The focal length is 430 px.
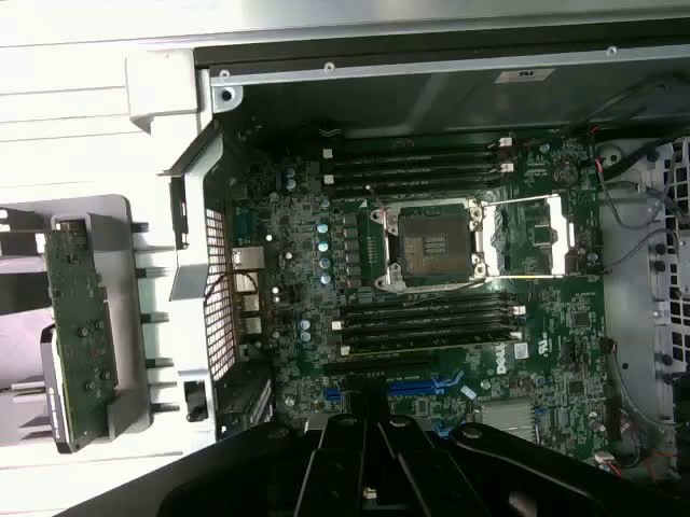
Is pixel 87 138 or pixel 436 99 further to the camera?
pixel 87 138

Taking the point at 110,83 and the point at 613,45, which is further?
the point at 110,83

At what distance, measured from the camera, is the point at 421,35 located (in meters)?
0.201

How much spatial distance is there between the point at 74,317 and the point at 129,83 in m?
0.185

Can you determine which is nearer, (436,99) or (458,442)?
(458,442)

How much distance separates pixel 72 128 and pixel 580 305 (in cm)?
46.2

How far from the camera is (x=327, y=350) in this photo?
35.4cm

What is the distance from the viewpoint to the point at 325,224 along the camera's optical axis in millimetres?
346

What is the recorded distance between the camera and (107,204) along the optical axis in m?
0.361

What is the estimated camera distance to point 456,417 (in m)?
0.358

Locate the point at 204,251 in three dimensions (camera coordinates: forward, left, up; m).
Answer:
(0.216, 0.071, 0.006)

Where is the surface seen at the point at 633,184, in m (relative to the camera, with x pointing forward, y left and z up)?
(0.372, -0.256, 0.070)

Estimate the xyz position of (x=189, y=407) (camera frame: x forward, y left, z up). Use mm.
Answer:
(203, 74, -69)

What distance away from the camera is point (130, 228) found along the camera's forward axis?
36.7 centimetres

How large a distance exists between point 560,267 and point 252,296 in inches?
9.16

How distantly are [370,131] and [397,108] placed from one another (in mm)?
58

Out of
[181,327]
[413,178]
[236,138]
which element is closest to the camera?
[181,327]

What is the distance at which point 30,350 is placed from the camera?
362 millimetres

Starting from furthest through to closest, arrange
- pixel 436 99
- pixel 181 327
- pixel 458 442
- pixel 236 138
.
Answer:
pixel 436 99
pixel 236 138
pixel 181 327
pixel 458 442

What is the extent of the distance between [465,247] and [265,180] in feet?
0.570

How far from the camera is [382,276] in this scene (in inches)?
13.88

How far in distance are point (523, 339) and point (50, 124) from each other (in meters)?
0.447

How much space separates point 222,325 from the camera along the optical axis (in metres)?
0.290
